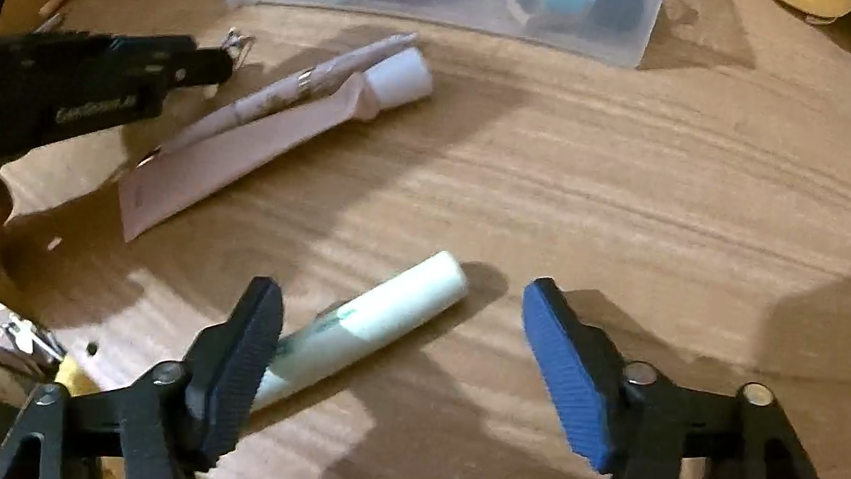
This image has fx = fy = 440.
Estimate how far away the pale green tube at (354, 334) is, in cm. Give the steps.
True size ≈ 1.6 cm
Endpoints: (338, 306), (367, 357)
Size in the image = sqrt((367 - 338)^2 + (357 - 306)^2) = 59 px
Distance from the camera = focal length * true size / size in the image = 440 * 1.6 / 59 = 11.9 cm
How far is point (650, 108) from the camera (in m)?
0.17
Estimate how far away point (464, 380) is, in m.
0.12
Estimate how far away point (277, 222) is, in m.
0.15
